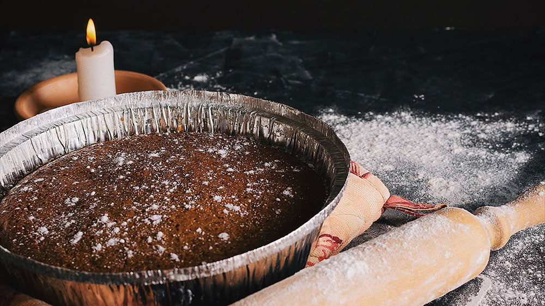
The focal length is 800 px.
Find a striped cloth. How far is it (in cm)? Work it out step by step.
Pixel: (359, 212)
Opposite edges: (306, 264), (443, 203)
Apparent size = sqrt((443 - 306)^2 + (264 - 203)^2) = 150 px
Actual size ≈ 11.3 cm
Distance from the camera = focal length * actual size / apparent size = 800 * 11.3 / 150 = 60.3 cm
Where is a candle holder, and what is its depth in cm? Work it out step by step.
Pixel: (70, 91)
Opposite edges: (15, 102), (158, 80)
Apparent size = sqrt((158 - 15)^2 + (102 - 80)^2) = 145 px
Actual size ≈ 13.2 cm
Distance from the camera = focal length * actual size / apparent size = 800 * 13.2 / 145 = 72.8 cm
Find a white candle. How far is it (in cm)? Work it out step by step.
Pixel: (95, 68)
Opposite edges: (92, 20), (96, 98)
Apparent size = sqrt((96 - 92)^2 + (98 - 20)^2) = 78 px
Actual size ≈ 6.6 cm
Distance from the camera = focal length * actual size / apparent size = 800 * 6.6 / 78 = 67.7 cm
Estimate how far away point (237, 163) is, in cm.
57.4
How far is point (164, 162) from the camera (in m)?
0.574
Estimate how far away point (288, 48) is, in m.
0.957
